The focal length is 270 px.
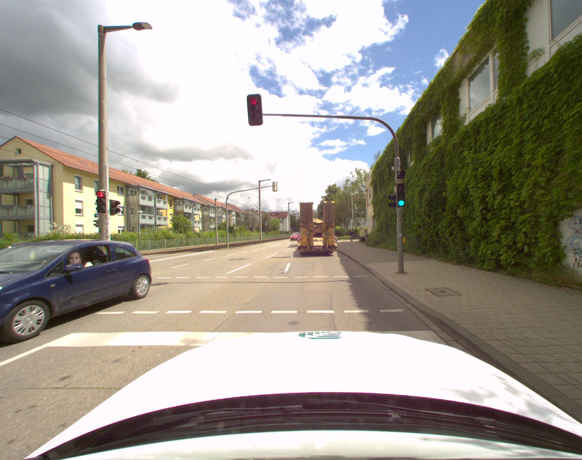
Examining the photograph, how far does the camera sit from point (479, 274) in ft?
24.0

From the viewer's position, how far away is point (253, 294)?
6994 mm

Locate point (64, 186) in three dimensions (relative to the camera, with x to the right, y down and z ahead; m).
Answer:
(-22.99, -4.39, 29.83)

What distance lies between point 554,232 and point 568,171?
143 centimetres

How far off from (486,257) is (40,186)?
1458 inches

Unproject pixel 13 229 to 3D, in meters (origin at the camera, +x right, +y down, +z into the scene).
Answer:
(-27.80, -0.08, 29.96)

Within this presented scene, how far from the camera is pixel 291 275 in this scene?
992cm

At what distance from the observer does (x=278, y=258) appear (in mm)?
16905

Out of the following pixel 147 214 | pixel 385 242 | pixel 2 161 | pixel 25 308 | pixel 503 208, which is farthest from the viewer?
pixel 147 214

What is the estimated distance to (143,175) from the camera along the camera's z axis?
6004cm

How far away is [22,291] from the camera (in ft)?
15.2

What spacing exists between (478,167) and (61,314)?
10903mm

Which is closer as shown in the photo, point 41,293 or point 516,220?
point 41,293

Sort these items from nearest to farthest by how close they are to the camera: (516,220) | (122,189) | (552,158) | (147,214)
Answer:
(552,158), (516,220), (122,189), (147,214)

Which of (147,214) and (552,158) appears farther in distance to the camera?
(147,214)

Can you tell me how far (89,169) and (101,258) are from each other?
35.6 meters

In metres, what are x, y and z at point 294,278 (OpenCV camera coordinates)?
(0.17, 1.66, 9.35)

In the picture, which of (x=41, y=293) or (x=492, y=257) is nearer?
(x=41, y=293)

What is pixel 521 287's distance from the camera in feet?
18.2

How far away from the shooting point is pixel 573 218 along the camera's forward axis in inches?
211

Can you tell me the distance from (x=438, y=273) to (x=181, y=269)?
1070 cm

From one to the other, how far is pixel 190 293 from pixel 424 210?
10820 mm

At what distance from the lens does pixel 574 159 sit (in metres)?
5.18
